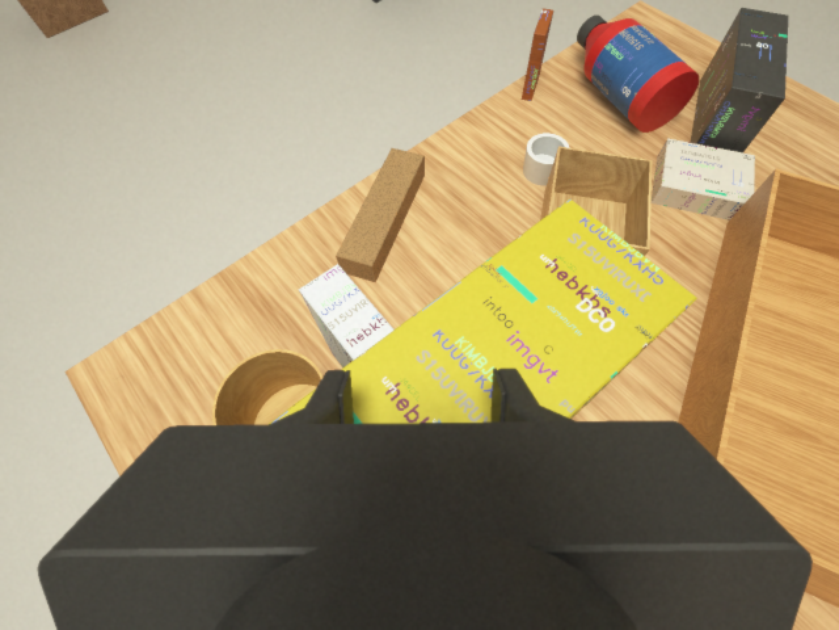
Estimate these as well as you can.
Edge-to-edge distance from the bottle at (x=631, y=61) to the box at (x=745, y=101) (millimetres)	13 mm
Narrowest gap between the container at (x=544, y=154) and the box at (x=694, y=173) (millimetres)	82 mm
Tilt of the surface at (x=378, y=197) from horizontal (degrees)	0°
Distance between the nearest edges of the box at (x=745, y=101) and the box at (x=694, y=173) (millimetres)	7 mm
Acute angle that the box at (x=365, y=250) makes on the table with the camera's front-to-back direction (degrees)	23°
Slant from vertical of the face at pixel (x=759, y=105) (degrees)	0°
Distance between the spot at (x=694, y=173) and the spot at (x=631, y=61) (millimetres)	121 mm
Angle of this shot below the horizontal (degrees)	63°
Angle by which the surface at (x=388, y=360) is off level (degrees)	0°
